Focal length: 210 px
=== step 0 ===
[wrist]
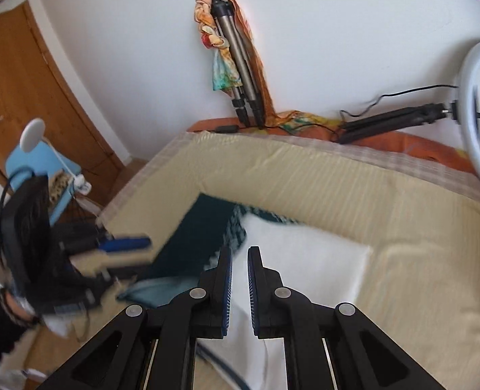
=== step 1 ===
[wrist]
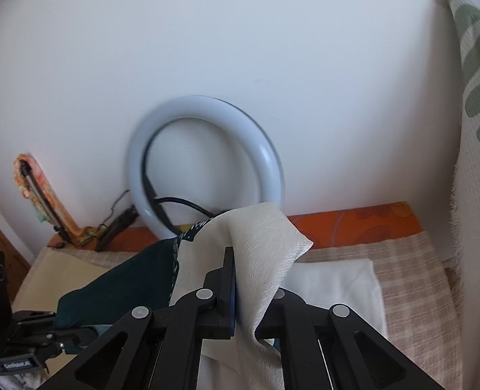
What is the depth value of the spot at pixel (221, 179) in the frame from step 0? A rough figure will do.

33 cm.

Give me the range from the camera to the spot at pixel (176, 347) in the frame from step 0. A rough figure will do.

5 cm.

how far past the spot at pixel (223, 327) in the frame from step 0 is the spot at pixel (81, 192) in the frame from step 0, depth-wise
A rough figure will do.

53 cm.

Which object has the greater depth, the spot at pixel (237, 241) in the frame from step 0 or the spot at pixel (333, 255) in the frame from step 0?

The spot at pixel (237, 241) in the frame from step 0.

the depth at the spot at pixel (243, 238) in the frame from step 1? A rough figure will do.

11 cm.

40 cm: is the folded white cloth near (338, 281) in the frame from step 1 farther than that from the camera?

No.

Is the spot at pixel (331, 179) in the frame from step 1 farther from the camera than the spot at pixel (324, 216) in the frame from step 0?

Yes.

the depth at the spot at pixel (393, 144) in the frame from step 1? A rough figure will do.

23 cm.

